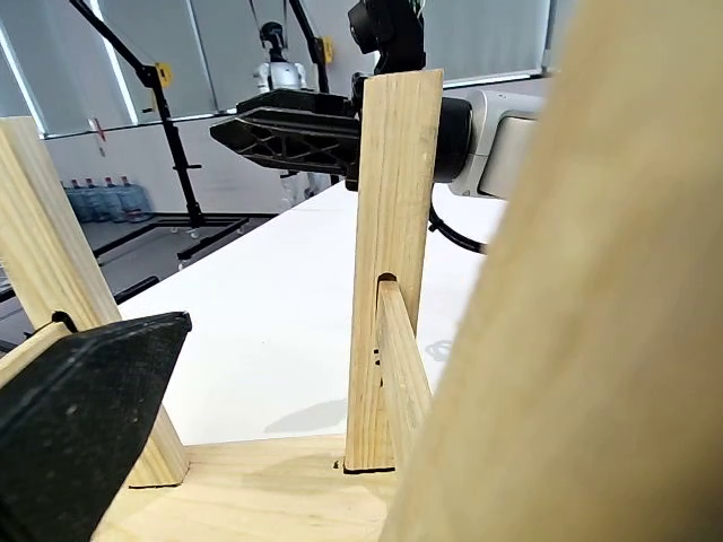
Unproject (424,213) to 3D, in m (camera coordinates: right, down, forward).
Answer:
(0.026, -0.034, 0.140)

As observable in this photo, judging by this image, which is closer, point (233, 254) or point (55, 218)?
point (55, 218)

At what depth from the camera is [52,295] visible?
0.138 meters

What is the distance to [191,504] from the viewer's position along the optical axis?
0.214 meters

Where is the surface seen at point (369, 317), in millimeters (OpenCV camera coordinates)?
(4, 10, 153)

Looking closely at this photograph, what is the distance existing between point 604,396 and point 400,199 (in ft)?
0.347

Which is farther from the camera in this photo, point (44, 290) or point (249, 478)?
point (249, 478)

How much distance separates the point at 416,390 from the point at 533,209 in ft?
0.164

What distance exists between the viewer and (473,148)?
0.215 m

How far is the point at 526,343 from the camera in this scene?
5.6 cm

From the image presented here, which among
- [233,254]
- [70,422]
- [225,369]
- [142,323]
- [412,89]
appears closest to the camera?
[70,422]

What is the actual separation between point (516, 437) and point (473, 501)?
23 mm

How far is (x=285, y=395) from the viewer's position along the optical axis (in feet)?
1.013

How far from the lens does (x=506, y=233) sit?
6.5 centimetres

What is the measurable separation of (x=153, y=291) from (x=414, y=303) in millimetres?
500

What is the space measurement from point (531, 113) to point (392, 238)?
0.451ft

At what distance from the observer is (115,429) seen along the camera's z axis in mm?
63

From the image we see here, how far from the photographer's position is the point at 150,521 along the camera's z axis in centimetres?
20.6

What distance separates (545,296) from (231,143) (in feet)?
0.582

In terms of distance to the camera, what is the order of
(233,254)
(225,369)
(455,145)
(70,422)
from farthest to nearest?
(233,254) > (225,369) > (455,145) > (70,422)

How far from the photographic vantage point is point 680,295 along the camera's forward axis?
1.63 inches

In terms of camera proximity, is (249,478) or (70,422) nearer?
(70,422)

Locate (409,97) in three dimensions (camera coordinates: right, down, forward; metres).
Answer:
(0.018, -0.074, 0.127)
